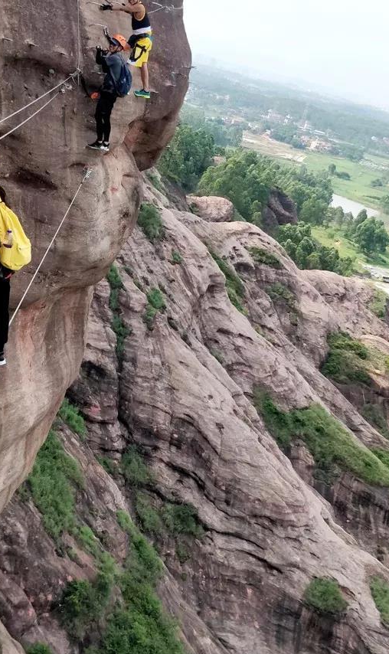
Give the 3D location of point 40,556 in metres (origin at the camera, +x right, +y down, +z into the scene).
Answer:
(-3.92, 5.80, 16.18)

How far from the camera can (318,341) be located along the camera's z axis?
38350 mm

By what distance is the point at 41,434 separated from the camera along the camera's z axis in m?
11.8

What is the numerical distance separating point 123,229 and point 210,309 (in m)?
17.1

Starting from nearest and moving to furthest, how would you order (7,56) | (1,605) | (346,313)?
(7,56)
(1,605)
(346,313)

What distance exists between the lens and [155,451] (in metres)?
22.1

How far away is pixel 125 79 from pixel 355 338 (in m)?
33.9

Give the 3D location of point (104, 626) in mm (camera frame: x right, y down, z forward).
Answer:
(-2425, 7982, 17277)

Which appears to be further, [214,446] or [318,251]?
[318,251]

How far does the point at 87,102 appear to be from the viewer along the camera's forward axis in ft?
34.0

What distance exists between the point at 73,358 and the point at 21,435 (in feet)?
8.71

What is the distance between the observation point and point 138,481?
21.6 meters

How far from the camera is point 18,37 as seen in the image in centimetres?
869

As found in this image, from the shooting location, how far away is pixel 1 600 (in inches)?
597

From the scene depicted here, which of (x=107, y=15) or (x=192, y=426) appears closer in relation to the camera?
(x=107, y=15)

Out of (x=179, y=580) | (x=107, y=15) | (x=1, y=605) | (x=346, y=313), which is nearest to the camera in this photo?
(x=107, y=15)

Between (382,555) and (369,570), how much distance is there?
4.31 metres

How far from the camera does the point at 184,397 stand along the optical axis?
22595 millimetres

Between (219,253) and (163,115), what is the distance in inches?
925

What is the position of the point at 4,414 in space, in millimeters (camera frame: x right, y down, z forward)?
(-2785, 1276, 9177)

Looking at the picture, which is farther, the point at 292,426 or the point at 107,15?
the point at 292,426

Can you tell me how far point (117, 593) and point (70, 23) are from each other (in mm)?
14904

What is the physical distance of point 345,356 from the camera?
126 feet
